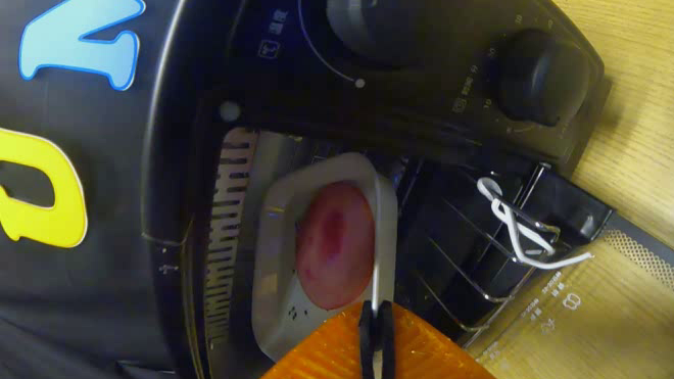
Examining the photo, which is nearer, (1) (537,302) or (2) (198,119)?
(2) (198,119)

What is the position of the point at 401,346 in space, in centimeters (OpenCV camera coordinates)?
(2.1, 6.6, 10.5)

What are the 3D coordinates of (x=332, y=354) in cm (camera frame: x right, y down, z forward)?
(-0.4, 6.7, 10.2)

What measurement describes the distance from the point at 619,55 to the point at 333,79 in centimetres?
17.2

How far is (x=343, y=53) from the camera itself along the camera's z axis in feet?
0.234

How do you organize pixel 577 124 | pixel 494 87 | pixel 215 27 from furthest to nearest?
pixel 577 124, pixel 494 87, pixel 215 27

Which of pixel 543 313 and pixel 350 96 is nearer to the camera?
pixel 350 96

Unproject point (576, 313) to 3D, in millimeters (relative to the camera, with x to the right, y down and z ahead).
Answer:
(120, 78, 126)

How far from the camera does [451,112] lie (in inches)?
3.58

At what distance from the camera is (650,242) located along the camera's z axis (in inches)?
3.84

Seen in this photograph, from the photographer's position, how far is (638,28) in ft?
0.331

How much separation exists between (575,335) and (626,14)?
21.6 centimetres

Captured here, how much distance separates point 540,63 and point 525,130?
1.40 inches

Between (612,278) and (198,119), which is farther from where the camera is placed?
(612,278)

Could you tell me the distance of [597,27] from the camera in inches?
5.02

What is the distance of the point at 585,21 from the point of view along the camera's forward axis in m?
0.135

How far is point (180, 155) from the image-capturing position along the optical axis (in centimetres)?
7.3

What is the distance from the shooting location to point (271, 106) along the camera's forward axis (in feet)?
0.243

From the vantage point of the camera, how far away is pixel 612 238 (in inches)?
4.65

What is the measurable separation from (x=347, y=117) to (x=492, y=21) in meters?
0.057

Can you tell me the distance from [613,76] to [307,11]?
17.1cm

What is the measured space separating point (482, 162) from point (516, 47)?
0.048m

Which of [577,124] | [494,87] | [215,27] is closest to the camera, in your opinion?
[215,27]
